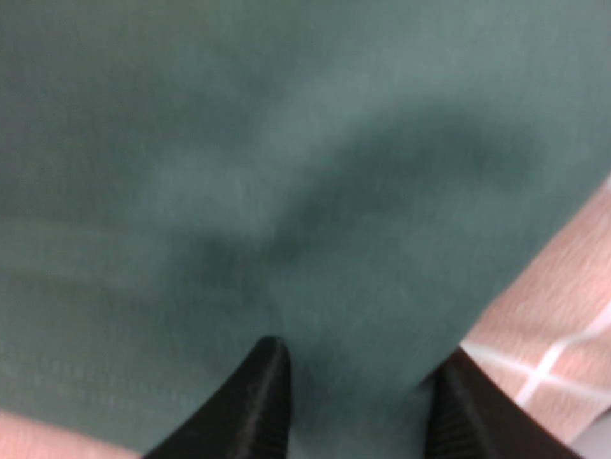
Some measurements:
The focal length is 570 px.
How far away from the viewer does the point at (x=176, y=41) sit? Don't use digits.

four inches

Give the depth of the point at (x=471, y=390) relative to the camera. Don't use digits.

four inches

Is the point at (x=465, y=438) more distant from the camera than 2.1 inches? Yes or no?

yes

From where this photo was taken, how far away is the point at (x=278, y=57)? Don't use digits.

four inches

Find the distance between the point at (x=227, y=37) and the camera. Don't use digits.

four inches

